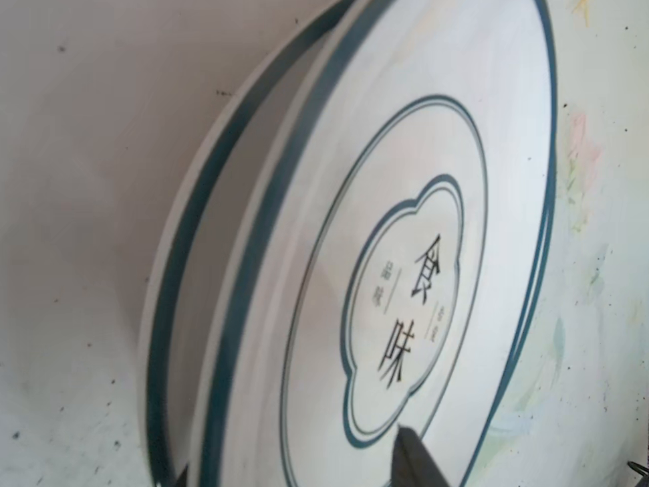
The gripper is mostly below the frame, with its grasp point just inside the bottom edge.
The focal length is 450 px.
What planar move lines the claw up with the plate @ <379, 298>, no forward motion? 0.8 inches to the right and 0.3 inches up should do it.
How far into the scene is the plate @ <379, 298>, counting from the camera? Maybe 5.1 inches.
